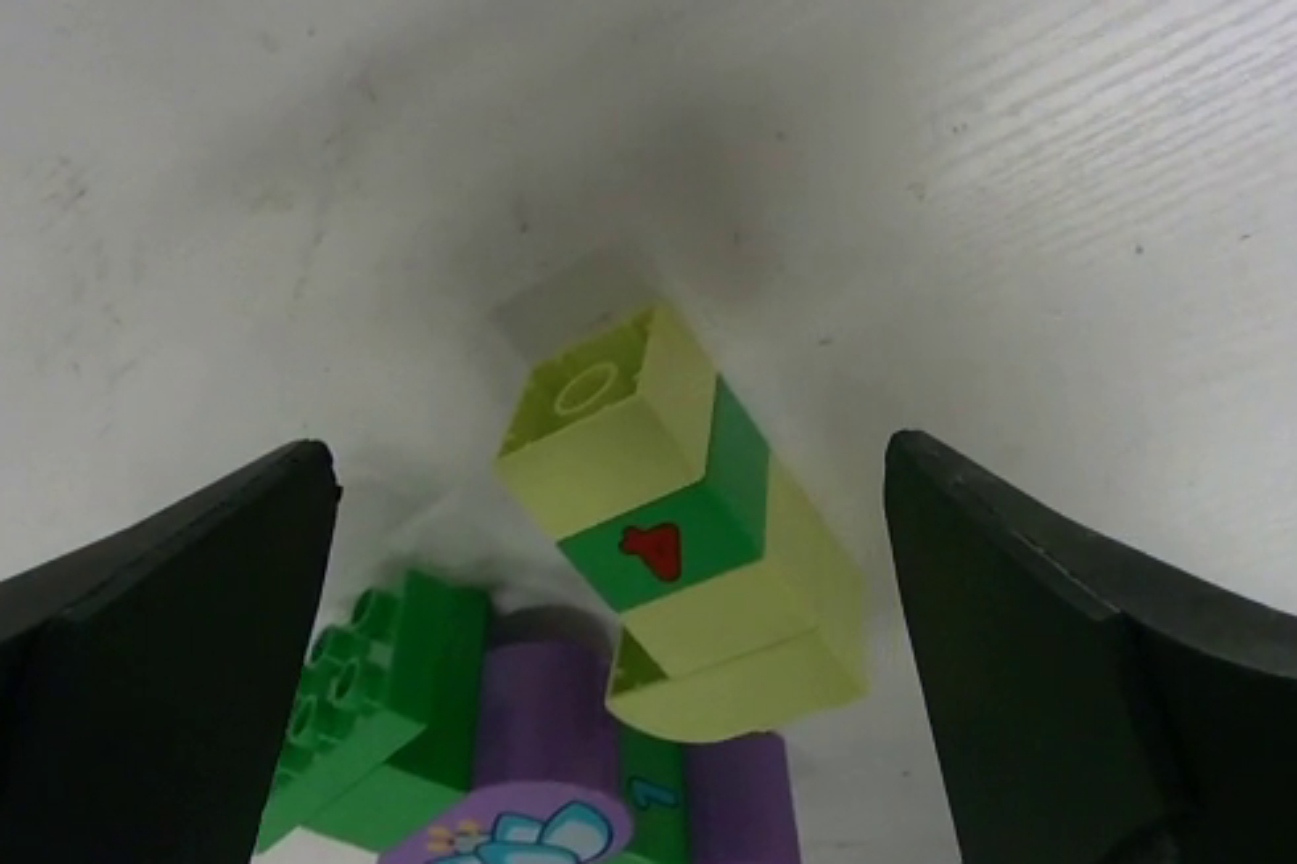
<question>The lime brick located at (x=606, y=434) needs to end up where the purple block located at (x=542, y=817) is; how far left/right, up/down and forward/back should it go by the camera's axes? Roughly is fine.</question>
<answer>left 1 cm; down 8 cm; forward 4 cm</answer>
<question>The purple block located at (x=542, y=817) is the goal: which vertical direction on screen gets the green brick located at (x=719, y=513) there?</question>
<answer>down</answer>
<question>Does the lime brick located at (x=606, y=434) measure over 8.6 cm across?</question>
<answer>no</answer>
